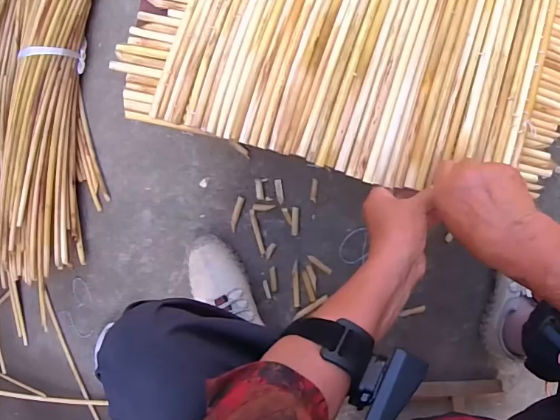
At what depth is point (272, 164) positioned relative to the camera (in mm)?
660

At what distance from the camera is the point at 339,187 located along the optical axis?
662mm

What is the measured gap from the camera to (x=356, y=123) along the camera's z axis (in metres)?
0.433

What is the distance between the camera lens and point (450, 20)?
0.410 meters

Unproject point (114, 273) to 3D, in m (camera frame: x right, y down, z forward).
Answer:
(-0.285, 0.104, 0.724)

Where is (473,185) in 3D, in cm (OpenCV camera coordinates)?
(15.2, -1.9, 33.5)

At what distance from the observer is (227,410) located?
0.855ft

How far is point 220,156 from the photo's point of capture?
670 millimetres

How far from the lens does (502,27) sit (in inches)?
15.91

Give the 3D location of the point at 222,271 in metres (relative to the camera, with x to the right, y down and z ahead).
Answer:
(-0.085, 0.086, 0.644)

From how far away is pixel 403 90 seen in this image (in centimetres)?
42.3

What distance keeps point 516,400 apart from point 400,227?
53.2 centimetres

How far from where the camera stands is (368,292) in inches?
13.43

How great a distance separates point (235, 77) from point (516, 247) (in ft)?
0.998
